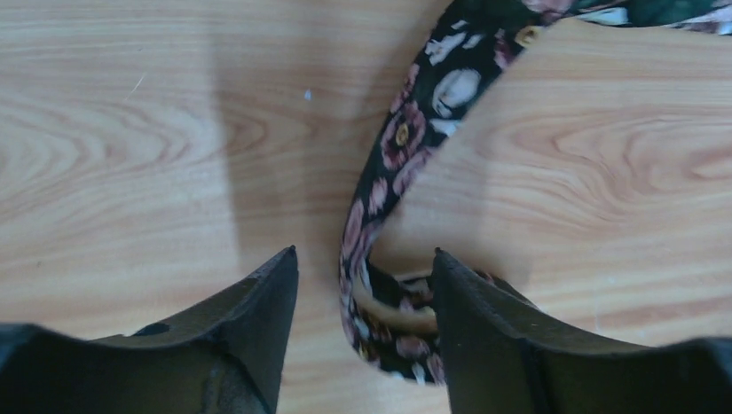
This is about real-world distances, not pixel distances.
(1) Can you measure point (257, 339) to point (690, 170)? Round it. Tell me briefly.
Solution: 9 inches
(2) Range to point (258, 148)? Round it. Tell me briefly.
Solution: Around 6 inches.
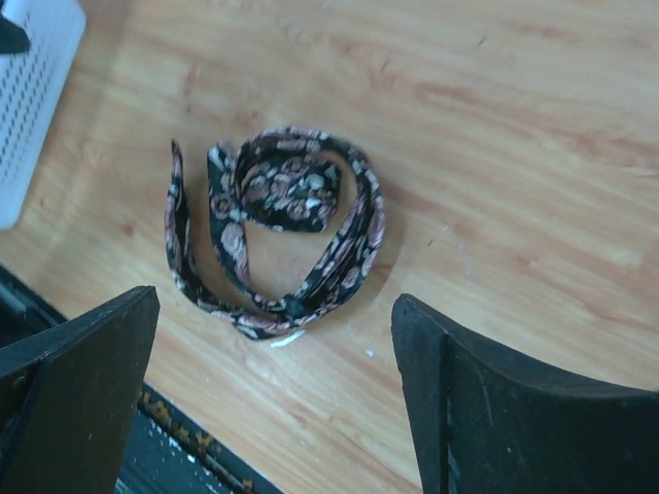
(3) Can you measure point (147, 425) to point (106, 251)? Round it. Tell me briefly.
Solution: 7 inches
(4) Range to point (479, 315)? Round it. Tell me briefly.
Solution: Around 14 inches.
